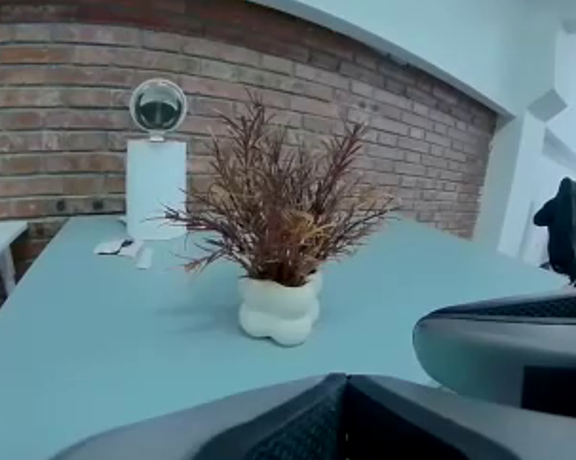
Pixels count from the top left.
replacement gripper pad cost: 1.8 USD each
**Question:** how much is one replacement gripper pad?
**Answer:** 1.8 USD

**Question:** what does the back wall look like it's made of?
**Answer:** It looks like it's made of brick.

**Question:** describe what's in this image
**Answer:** A reddish-brown plant in a rounded white pot sits on a pale blue-green table, with a brick wall behind it and dark and grey gripper parts in the foreground.

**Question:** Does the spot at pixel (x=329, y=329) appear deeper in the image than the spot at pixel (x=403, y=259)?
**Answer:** No.

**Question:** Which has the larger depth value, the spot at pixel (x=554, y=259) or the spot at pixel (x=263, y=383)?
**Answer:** The spot at pixel (x=554, y=259).

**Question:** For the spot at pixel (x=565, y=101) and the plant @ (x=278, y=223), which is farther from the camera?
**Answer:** The spot at pixel (x=565, y=101).

